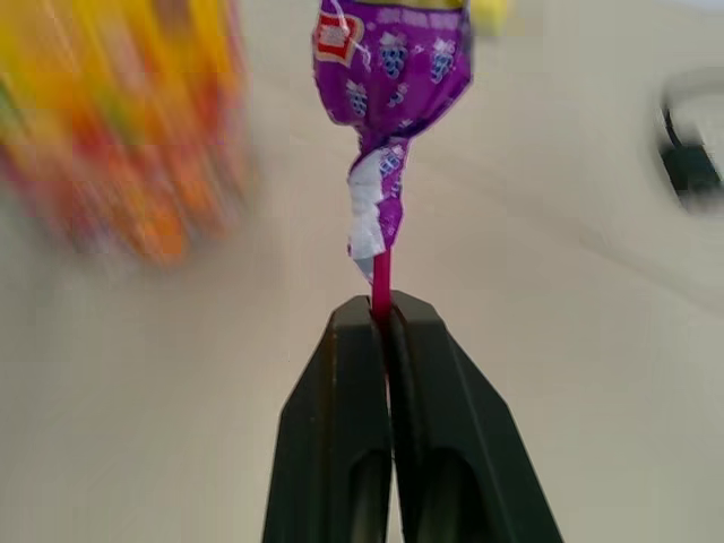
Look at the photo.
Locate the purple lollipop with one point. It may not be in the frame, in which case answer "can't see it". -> (391, 69)
